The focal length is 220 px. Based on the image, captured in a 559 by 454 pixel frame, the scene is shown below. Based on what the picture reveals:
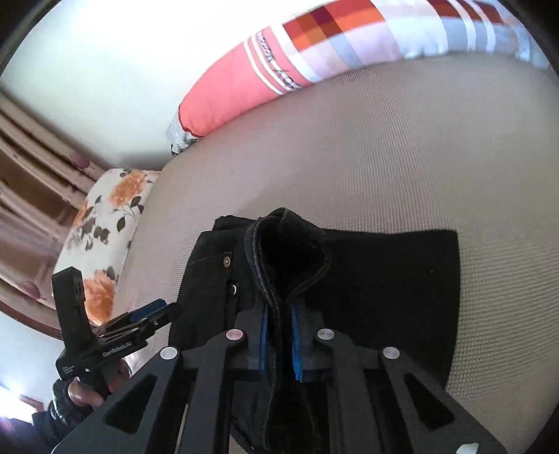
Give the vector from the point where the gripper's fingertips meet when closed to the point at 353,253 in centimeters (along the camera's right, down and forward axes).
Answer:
(5.9, -2.3, 3.6)

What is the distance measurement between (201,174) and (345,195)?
1.118 feet

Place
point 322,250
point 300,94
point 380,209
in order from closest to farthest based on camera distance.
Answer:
1. point 322,250
2. point 380,209
3. point 300,94

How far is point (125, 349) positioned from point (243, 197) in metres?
0.249

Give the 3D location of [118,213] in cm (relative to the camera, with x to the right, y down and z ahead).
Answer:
(-55.4, -8.2, 59.7)

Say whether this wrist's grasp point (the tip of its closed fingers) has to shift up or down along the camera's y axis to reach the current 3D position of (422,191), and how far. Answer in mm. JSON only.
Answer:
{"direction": "up", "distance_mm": 78}

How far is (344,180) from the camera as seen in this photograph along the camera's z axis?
0.719 ft

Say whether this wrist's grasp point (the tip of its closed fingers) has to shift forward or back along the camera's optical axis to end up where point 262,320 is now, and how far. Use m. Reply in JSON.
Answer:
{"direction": "back", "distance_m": 0.040}

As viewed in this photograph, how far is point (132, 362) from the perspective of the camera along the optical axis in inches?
12.71

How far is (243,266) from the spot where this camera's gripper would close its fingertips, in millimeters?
70

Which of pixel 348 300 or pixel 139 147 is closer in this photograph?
pixel 348 300

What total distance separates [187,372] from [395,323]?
13.6 cm

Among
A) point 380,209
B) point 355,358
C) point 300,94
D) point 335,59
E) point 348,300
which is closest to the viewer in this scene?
point 355,358

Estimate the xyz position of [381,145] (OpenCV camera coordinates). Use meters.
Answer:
(0.117, -0.103, 0.208)

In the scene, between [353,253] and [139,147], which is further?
[139,147]

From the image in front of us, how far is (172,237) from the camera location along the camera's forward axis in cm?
39.8

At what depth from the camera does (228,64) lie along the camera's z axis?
34.8 cm

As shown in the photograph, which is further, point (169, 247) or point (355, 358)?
point (169, 247)

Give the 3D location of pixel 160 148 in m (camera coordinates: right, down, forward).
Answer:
(-0.478, -0.358, 0.728)

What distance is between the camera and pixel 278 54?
11.31 inches

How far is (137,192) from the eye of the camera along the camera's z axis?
2.097 ft

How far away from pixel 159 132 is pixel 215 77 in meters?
0.396

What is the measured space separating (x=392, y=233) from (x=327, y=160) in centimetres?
12.8

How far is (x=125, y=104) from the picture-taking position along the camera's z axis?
0.508 m

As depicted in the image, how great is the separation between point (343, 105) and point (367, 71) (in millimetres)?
117

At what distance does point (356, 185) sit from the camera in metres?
0.208

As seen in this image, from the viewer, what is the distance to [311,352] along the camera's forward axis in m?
0.072
